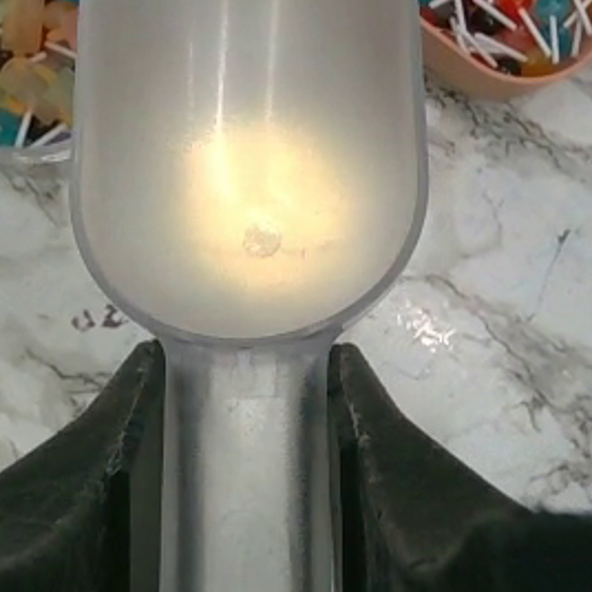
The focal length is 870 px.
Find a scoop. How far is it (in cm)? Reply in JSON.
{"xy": [252, 151], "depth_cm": 13.4}
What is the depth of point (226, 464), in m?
0.13
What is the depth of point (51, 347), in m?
0.35
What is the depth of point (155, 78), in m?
0.14
